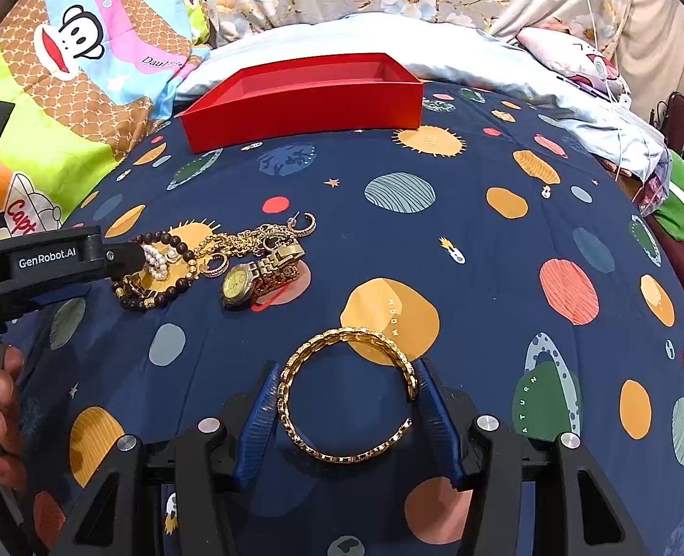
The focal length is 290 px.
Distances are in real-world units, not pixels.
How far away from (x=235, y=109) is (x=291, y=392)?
0.26 meters

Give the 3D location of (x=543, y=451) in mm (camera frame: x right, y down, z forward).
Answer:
(58, 49, 59)

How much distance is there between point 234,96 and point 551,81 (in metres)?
0.69

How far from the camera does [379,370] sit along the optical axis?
123 mm

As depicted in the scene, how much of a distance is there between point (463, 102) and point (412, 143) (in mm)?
185

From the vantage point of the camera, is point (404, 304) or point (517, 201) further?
point (517, 201)

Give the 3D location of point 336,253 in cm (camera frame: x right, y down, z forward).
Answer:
(-0.3, -1.4, 16.7)

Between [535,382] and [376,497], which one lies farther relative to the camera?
[535,382]

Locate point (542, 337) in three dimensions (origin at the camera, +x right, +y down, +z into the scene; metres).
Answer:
(0.102, 0.029, 0.123)

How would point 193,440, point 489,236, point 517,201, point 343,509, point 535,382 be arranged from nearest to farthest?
point 193,440 < point 343,509 < point 535,382 < point 489,236 < point 517,201

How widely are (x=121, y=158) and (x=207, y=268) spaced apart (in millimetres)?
360

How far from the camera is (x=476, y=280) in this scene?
0.486 ft

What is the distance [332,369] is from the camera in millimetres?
125

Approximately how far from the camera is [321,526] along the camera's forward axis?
8.3 centimetres

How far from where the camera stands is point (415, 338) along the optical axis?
0.13m

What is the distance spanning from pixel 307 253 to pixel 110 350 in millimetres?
137

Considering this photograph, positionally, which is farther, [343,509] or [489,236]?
[489,236]

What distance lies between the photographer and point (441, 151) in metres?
0.24

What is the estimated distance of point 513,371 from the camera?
11.5 cm

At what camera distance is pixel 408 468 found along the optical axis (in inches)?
3.78

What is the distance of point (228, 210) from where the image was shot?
0.662 ft

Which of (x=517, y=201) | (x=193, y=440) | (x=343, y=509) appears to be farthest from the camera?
(x=517, y=201)

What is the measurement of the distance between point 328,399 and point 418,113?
0.26 meters
